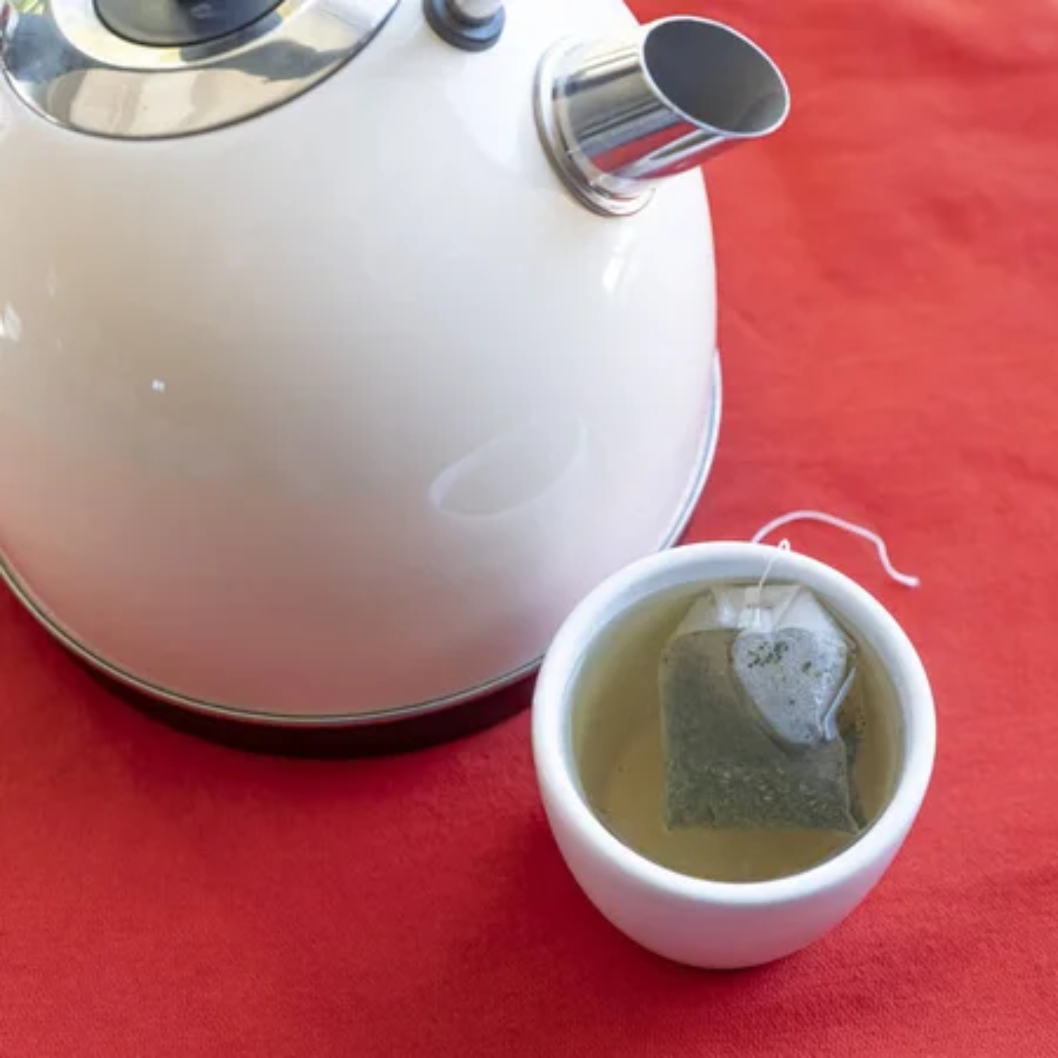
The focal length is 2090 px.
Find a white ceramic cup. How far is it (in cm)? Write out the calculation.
Location: (685, 896)
Opposite edges: (708, 967), (741, 544)
Apparent size = sqrt((741 - 708)^2 + (967 - 544)^2) = 424 px
Real size: about 9.0 cm
Distance from the camera = focal length * real size / apparent size = 2090 * 9.0 / 424 = 44.4 cm
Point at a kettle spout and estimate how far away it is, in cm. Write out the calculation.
Location: (652, 106)
Opposite edges: (541, 139), (777, 69)
Apparent size = sqrt((777 - 541)^2 + (139 - 69)^2) = 246 px
Real size: about 5.1 cm
Distance from the camera = focal length * real size / apparent size = 2090 * 5.1 / 246 = 43.3 cm
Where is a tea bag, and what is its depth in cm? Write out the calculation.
Location: (758, 713)
Opposite edges: (751, 586), (760, 828)
Apparent size = sqrt((760 - 751)^2 + (828 - 586)^2) = 242 px
Real size: about 5.4 cm
Distance from the camera = focal length * real size / apparent size = 2090 * 5.4 / 242 = 46.6 cm
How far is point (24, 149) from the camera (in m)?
0.429
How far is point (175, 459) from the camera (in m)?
0.433
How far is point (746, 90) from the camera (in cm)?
43.1
